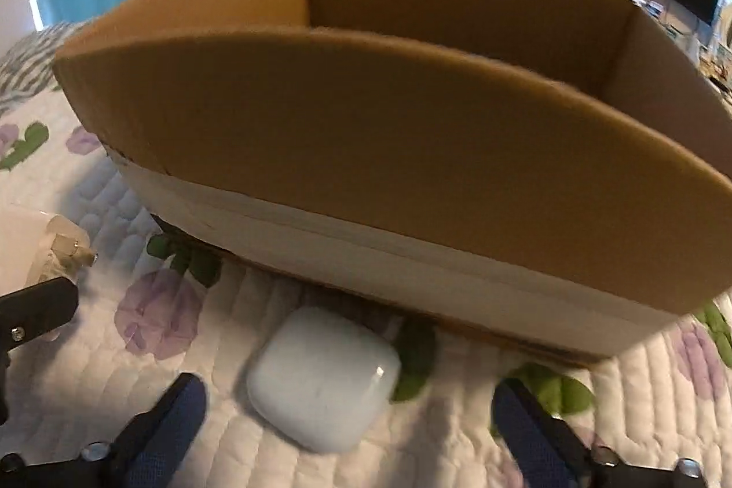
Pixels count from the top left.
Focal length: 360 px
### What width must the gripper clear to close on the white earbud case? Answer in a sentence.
My estimate is 0.047 metres.

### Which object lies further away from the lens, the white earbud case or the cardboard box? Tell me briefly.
Probably the white earbud case.

